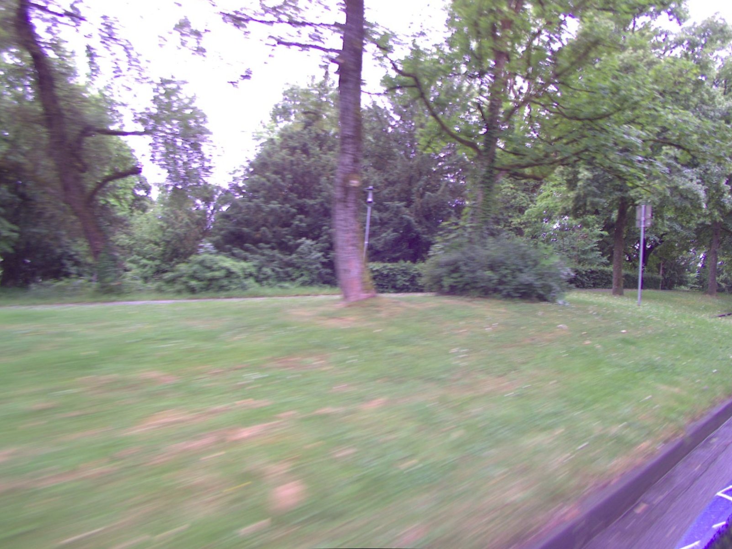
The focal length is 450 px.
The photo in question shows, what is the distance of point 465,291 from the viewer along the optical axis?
404 inches

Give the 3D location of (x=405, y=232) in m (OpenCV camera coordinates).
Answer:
(1.69, -1.75, 19.50)

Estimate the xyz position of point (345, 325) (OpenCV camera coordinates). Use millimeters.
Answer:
(-296, 710, 6668)

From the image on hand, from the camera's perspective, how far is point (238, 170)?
23.3 m

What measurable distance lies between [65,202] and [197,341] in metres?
12.4

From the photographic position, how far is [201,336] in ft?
19.0

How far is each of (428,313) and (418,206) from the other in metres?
12.8

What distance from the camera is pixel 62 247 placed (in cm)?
2171

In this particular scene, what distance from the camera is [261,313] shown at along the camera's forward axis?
24.6 ft

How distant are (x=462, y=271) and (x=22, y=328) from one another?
311 inches

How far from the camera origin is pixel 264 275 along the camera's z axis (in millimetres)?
17741

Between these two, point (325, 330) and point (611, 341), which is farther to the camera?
point (611, 341)

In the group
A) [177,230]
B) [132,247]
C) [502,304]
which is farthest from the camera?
[132,247]

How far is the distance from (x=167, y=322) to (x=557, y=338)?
225 inches

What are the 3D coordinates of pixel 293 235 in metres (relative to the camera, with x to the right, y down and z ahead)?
(-3.24, -1.65, 20.17)

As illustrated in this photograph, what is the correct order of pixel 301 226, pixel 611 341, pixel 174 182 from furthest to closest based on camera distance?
pixel 301 226 > pixel 174 182 > pixel 611 341

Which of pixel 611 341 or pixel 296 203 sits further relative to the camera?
pixel 296 203

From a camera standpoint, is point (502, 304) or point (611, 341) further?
point (502, 304)

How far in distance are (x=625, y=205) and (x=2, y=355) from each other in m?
19.8

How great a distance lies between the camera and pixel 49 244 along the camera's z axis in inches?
850

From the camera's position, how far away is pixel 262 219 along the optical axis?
777 inches

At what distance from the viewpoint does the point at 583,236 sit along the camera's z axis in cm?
2833

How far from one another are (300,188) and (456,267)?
1233 cm
